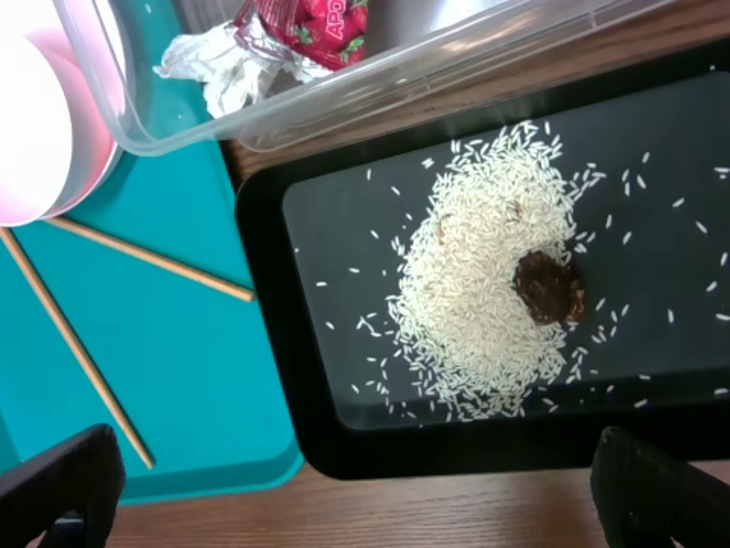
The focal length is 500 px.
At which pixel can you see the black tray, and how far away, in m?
[724, 398], 0.263 m

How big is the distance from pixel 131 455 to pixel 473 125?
1.152 feet

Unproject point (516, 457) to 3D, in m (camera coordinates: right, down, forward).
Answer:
(0.084, 0.102, 0.275)

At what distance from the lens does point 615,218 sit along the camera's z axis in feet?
0.847

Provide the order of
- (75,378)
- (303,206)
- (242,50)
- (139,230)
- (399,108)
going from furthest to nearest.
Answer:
1. (75,378)
2. (139,230)
3. (303,206)
4. (399,108)
5. (242,50)

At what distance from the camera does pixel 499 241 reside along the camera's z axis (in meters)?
0.274

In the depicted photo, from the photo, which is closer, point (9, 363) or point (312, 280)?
point (312, 280)

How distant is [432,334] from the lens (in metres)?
0.297

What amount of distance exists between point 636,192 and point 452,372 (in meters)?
0.140

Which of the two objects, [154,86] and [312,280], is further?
[312,280]

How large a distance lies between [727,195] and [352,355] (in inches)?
8.63

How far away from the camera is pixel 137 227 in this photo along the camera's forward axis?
33.8cm

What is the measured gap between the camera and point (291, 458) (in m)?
0.334

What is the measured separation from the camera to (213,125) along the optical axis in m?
0.197

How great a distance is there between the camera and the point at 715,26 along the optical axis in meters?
0.231

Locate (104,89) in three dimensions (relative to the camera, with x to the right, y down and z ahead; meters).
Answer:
(-0.113, -0.080, 0.209)

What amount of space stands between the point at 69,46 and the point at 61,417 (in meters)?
0.284

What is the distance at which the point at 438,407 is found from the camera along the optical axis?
1.007ft
